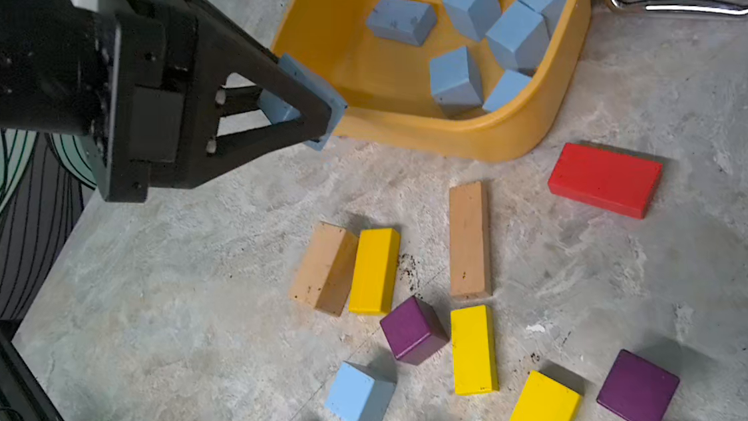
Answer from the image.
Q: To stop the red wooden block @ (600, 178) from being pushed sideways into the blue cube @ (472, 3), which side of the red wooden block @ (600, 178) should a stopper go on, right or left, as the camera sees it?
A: left
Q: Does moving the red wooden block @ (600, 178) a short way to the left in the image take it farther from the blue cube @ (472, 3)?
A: no
